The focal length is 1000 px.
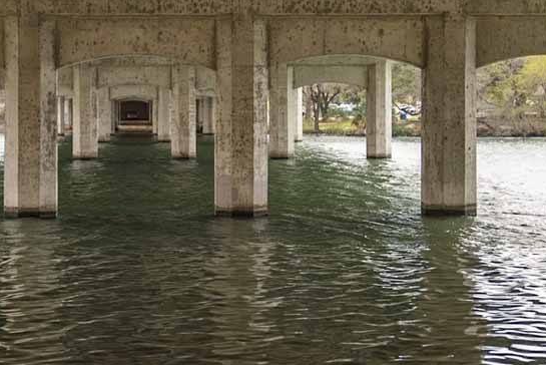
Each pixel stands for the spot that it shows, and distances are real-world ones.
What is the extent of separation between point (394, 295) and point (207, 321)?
3.71m

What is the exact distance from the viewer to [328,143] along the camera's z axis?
8064 centimetres

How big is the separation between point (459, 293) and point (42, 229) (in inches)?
467

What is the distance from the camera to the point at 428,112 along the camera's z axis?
27802mm

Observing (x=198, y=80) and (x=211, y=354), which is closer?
(x=211, y=354)

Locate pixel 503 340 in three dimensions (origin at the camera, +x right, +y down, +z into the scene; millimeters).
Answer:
(3017, 2065, 13779)

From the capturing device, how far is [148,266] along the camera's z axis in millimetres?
19796

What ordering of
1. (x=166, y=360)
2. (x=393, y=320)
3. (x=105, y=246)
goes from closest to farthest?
(x=166, y=360) → (x=393, y=320) → (x=105, y=246)

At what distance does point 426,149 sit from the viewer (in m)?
28.5

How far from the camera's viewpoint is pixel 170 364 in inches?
484

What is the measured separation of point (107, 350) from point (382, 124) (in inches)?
1862

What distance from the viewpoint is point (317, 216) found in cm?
2874

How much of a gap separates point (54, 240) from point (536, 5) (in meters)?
14.1

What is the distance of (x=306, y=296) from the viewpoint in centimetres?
1689

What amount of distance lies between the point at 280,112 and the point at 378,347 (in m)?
42.0

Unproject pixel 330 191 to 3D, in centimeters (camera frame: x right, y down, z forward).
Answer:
(205, 29, 3708)

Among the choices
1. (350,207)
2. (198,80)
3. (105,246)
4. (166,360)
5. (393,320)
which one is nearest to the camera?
(166,360)

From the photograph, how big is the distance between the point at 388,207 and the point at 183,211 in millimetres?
6374

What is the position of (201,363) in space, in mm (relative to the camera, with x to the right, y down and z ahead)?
(-872, 2186, 12341)

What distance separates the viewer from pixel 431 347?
13.3 m

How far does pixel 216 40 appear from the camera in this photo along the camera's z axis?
88.0 feet

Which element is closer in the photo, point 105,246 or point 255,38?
point 105,246
